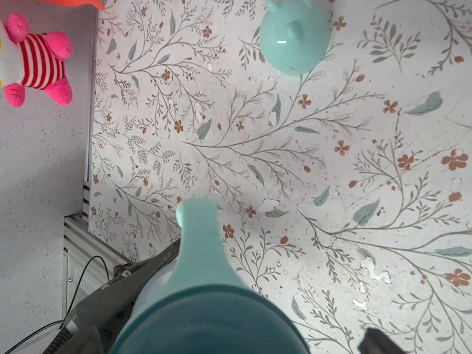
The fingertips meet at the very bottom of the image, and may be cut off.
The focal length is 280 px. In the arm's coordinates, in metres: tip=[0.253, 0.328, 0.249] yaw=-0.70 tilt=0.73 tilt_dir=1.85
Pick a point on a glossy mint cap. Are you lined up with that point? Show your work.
Glossy mint cap: pixel (294, 34)
Where the gripper would land if it went straight down: (371, 225)
Gap right in the image ≈ -0.061 m
Gap up in the image ≈ 0.167 m
Image right, in the arm's axes = (cos(yaw), sin(yaw)) = (cos(-0.70), sin(-0.70)) = (0.765, -0.644)
Image up, in the arm's axes = (-sin(yaw), cos(yaw)) = (0.644, 0.765)
Move = gap right * image right + gap up * image up = -0.061 * (0.765, -0.644) + 0.167 * (0.644, 0.765) = (0.061, 0.167) m
Target = tip + move = (0.253, 0.328) + (0.061, 0.167) = (0.314, 0.495) m
Distance to move = sqrt(0.061^2 + 0.167^2) = 0.178 m
Lined up (within 0.02 m)? 0.178 >= 0.02, so no
